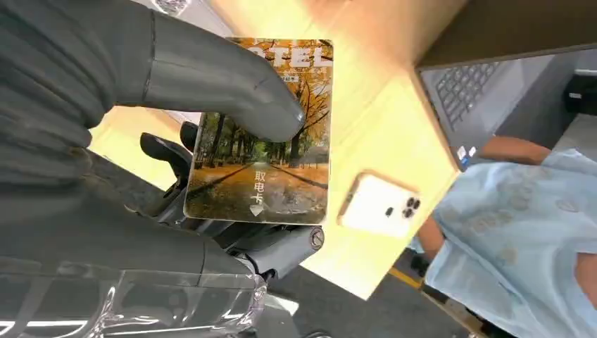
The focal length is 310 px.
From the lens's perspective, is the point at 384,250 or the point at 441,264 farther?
the point at 441,264

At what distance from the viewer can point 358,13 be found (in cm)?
31.8

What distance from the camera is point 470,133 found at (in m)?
0.49

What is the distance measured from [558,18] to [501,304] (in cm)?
59.9

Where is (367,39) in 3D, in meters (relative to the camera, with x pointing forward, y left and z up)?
(0.336, -0.076, 0.146)

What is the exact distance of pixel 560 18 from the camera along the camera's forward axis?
0.820 feet

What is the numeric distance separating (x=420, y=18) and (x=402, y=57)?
0.162ft

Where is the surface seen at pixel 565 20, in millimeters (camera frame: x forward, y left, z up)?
(244, -216, 122)

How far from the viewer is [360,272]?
0.48 metres

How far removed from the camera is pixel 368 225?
43.5cm

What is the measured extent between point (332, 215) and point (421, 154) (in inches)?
6.94

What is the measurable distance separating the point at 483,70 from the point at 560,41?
231mm

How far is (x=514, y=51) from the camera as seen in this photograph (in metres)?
0.26

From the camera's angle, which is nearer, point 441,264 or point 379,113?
point 379,113

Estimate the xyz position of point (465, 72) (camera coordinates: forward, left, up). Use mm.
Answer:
(428, -236, 141)

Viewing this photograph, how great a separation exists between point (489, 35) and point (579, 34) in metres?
0.09

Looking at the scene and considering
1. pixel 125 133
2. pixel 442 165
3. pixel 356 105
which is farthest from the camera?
pixel 442 165

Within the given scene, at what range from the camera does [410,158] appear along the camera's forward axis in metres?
0.46

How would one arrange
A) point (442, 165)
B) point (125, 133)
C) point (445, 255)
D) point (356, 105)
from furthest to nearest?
point (445, 255)
point (442, 165)
point (356, 105)
point (125, 133)

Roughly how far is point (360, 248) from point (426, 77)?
0.843 ft

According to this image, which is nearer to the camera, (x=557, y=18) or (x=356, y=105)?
(x=557, y=18)

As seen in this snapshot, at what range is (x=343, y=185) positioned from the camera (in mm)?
397

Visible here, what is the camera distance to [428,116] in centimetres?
44.1
